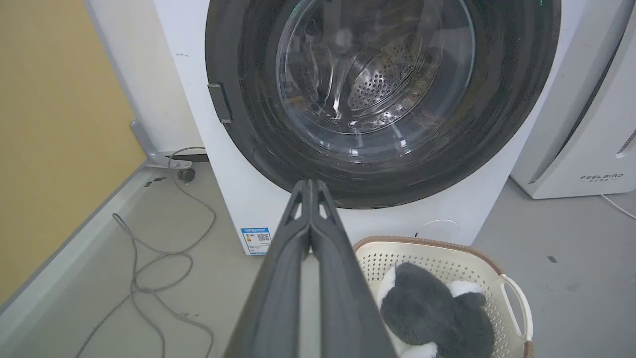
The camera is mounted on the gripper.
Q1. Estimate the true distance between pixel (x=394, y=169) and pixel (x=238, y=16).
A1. 0.344 m.

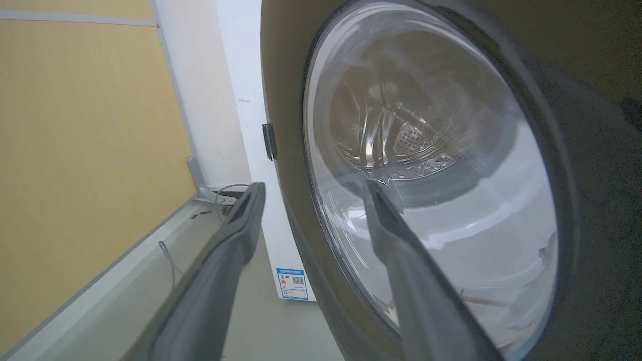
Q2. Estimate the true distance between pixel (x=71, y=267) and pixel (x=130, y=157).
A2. 0.360 m.

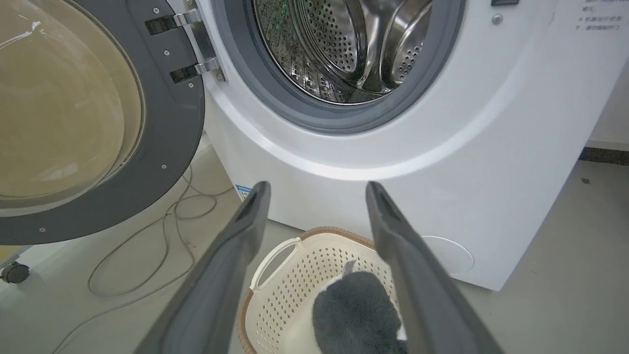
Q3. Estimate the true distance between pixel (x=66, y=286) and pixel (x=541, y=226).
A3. 1.245 m.

